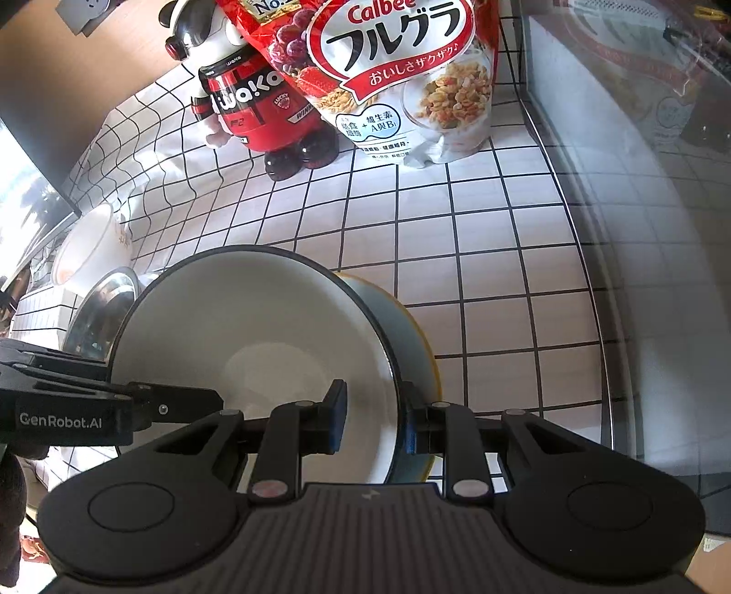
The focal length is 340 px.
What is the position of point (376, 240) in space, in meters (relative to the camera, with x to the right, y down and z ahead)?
(0.005, -0.056, 0.280)

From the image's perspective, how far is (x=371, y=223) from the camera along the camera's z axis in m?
0.29

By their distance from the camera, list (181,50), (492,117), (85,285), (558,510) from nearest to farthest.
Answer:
(558,510) < (181,50) < (492,117) < (85,285)

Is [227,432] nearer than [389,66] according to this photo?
Yes

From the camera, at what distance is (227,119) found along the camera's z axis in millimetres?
276

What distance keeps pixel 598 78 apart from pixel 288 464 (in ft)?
0.72

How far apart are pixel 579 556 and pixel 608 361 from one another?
0.19 m

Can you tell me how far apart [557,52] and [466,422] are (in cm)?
24.8

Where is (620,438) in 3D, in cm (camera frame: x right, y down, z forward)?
(14.4, 7.6, 14.7)

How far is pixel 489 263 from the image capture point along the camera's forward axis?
23.8 centimetres

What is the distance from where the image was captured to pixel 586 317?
197 millimetres

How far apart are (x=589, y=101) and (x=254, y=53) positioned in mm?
260

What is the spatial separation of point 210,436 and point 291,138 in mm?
306

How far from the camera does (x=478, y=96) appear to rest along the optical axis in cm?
24.5

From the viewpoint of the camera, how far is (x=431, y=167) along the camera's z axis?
0.979 ft

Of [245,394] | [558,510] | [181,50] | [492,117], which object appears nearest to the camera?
[558,510]

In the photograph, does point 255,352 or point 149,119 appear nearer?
point 255,352

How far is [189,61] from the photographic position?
22.0cm

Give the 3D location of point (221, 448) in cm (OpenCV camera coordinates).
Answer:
(-3.3, 3.1, 6.6)

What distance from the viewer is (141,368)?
12.8cm

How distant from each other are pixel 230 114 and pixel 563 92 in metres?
0.29

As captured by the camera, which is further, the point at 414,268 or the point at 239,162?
the point at 239,162

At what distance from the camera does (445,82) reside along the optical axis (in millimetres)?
228
